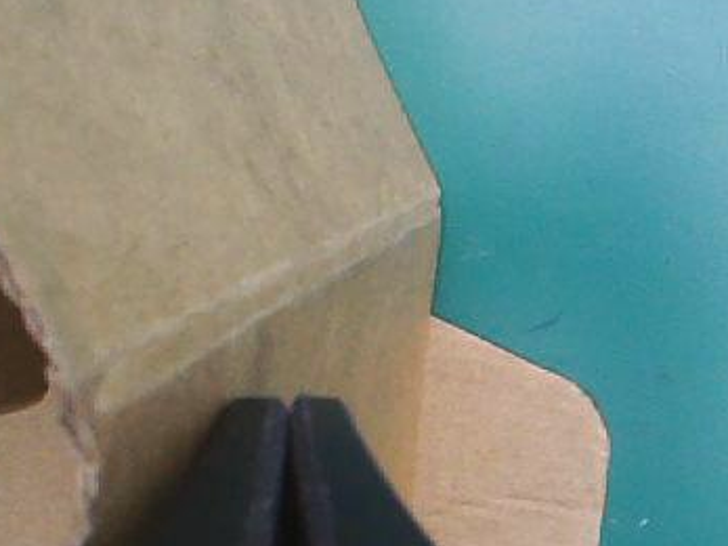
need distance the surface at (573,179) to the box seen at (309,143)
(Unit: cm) 9.0
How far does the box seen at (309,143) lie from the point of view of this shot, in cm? 17.6
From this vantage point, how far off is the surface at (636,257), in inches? 9.6
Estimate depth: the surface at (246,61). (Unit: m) 0.163
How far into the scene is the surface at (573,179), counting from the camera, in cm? 24.5
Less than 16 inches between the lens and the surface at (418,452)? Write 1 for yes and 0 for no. 1
